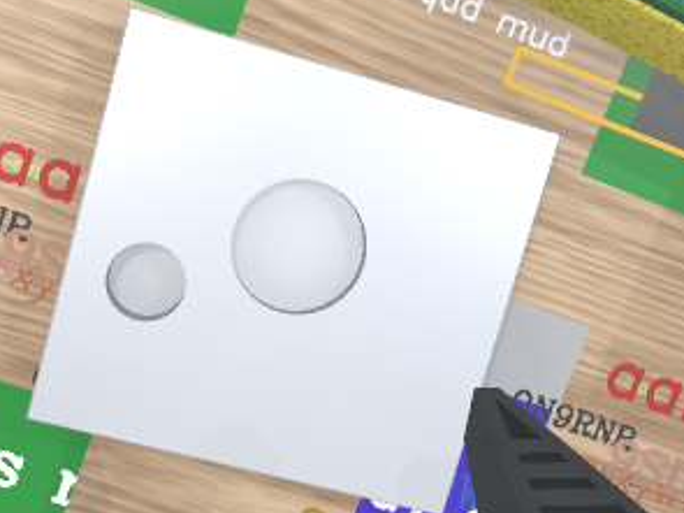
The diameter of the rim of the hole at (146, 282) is 0.7in.
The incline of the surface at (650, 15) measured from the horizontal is 90°.
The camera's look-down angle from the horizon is 78°.
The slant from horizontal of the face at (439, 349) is 0°.
